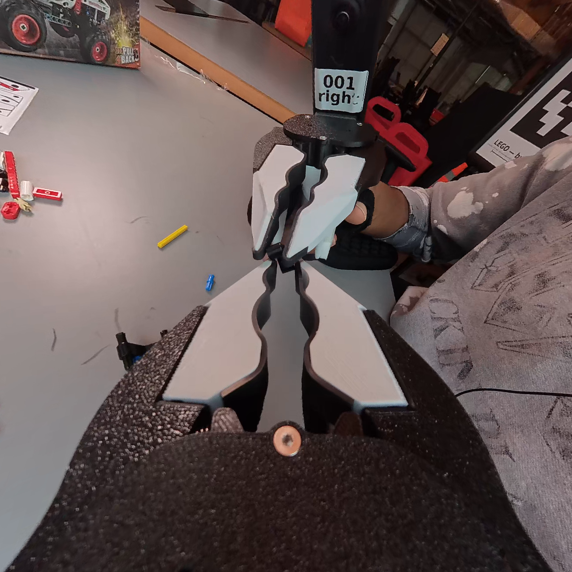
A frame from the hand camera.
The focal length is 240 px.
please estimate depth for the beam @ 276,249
12.3 cm
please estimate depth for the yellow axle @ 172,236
22.8 cm
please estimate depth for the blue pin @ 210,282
21.5 cm
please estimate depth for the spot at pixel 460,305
24.4 cm
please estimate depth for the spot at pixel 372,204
16.7 cm
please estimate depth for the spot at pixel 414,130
86.6 cm
